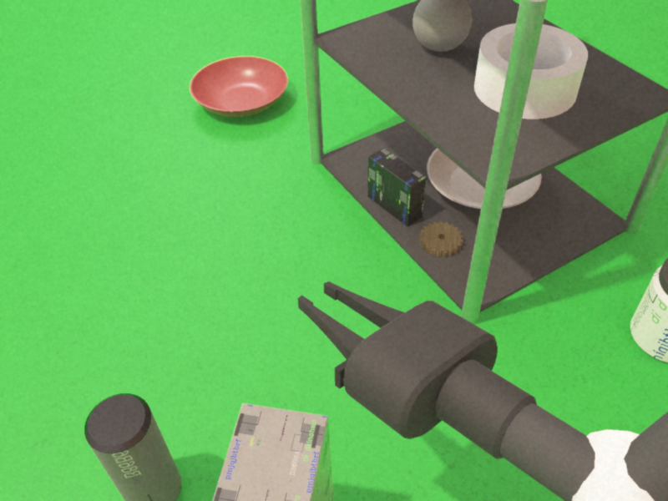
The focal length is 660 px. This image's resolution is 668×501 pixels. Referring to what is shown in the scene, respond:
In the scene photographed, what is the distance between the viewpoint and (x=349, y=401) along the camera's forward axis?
0.686 metres

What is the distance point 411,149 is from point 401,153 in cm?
1.7

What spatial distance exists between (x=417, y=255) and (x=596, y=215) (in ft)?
0.794

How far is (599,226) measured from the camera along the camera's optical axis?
0.838 metres

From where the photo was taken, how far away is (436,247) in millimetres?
808

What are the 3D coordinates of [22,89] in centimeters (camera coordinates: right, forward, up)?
(-51.4, 109.5, 26.5)

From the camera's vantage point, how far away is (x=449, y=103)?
2.321ft

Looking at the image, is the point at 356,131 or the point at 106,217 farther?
the point at 356,131

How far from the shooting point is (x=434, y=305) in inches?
19.52

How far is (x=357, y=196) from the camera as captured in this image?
0.888m

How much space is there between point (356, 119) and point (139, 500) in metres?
0.636

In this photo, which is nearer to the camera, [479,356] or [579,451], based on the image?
[579,451]

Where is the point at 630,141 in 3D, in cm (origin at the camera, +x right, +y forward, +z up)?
(42.8, 96.2, 15.8)

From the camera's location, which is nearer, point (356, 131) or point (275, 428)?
point (275, 428)

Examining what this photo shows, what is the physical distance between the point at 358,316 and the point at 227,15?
2.448 feet

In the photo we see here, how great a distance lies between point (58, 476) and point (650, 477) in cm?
52.7

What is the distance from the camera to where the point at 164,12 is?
1.262 meters

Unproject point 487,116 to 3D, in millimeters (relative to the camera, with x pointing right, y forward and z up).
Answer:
(159, 690, 139)

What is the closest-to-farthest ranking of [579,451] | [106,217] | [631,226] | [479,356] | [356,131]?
[579,451]
[479,356]
[631,226]
[106,217]
[356,131]

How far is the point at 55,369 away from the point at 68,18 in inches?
31.58

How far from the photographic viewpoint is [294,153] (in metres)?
0.964

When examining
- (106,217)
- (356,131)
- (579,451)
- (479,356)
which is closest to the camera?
(579,451)

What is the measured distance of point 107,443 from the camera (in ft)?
1.691
